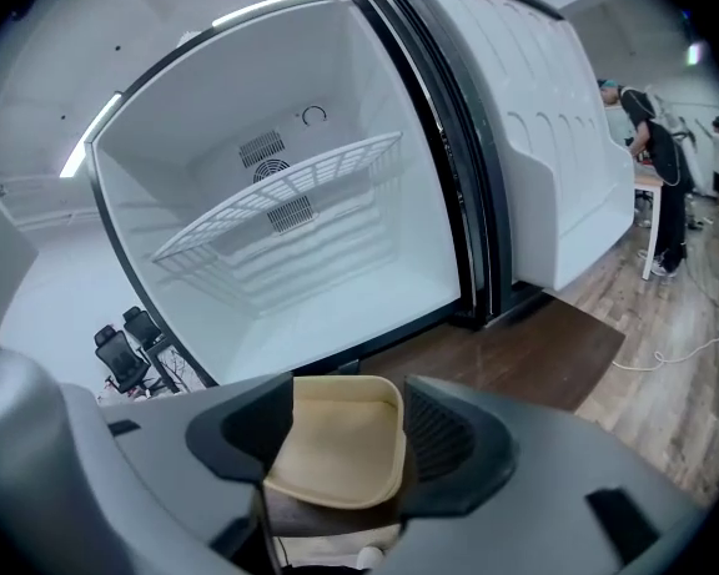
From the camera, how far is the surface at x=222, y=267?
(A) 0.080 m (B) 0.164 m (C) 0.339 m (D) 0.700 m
C

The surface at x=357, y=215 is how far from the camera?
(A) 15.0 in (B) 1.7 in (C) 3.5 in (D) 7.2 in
A

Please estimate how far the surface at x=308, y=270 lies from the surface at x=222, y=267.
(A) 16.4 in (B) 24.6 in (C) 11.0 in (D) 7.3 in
D

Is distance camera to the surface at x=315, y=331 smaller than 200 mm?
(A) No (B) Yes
A

